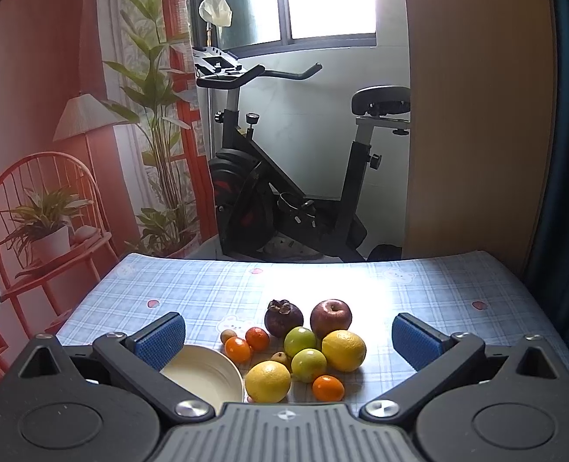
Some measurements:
The camera sees the spot at pixel [192, 142] at a depth of 123.0 centimeters.
Seen from the camera, the spot at pixel [306, 315] lies at a depth of 53.1 centimeters.
Of the spot at pixel [213, 137] and the spot at pixel [434, 210], the one nearer the lens is the spot at pixel [434, 210].
Seen from the camera, the spot at pixel [62, 83] lies at a depth of 74.1 centimeters.
The picture puts the spot at pixel [258, 165] at a depth of 129.1 centimeters.
The picture puts the spot at pixel [132, 222] at a depth of 108.2 centimeters.
In the real scene, the spot at pixel [132, 222] and the spot at pixel [434, 210] are separated by 96.2 centimeters, point to point.
